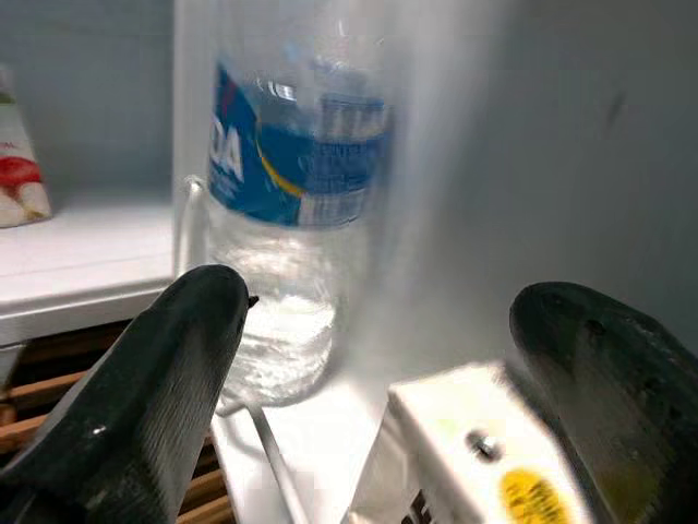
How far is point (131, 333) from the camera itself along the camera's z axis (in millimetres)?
66

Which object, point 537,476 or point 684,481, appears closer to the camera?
point 684,481

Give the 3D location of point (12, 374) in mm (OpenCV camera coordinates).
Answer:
(-229, 79, 299)

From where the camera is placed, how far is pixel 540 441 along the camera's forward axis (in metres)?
0.096

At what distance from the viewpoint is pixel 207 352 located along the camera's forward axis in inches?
3.08

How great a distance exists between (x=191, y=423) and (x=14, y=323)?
312 millimetres

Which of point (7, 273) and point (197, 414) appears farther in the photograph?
point (7, 273)

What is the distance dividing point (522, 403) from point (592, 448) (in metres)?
0.028

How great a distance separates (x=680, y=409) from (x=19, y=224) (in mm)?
435

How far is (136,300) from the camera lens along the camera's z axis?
34.6cm

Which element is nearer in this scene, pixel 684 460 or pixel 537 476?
pixel 684 460

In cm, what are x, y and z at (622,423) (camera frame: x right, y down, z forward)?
(4.3, 2.5, 6.7)

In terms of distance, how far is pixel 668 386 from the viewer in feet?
0.201

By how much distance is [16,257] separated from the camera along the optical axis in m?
0.322

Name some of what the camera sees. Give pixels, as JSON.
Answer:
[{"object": "clear water bottle", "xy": [285, 218]}, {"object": "lowest door shelf", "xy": [328, 427]}, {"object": "yellow sticker", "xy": [524, 492]}]

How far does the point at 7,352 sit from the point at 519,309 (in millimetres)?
357

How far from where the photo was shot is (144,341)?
6.5 centimetres

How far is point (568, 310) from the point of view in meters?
0.082
